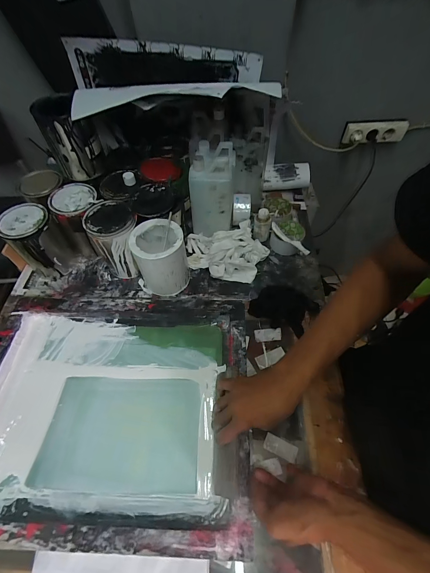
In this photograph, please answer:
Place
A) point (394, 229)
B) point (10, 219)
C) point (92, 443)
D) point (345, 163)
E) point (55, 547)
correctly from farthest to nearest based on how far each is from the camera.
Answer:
point (394, 229) > point (345, 163) > point (10, 219) > point (92, 443) > point (55, 547)

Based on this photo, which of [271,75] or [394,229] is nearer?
[271,75]

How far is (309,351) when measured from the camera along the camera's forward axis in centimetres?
38.8

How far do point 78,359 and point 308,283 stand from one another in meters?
0.537

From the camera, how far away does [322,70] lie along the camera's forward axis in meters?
0.816

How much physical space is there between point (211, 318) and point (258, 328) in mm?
107

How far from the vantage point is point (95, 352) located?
0.558 m

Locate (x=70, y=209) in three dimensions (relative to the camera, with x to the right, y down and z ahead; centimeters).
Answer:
(-30.9, -16.5, 57.5)

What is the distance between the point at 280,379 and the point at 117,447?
30.9 centimetres

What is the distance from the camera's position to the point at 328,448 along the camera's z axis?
1.528 feet

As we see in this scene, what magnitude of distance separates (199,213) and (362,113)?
791mm

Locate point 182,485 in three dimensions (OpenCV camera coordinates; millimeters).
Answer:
(-52, 323, 436)

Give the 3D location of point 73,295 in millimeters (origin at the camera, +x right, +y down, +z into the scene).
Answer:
(-331, 20, 628)

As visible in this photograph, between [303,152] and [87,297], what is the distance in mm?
765

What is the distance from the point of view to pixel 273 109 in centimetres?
65.4

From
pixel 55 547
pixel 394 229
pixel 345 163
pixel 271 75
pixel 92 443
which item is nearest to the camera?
pixel 55 547

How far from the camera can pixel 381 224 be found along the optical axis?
1.213 meters

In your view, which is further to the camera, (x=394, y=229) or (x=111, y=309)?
(x=394, y=229)

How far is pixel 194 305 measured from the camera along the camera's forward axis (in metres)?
0.579

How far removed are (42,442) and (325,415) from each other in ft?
1.663

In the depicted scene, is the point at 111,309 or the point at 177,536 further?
the point at 111,309

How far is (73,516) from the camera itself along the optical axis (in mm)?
413

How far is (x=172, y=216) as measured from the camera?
1.917 feet
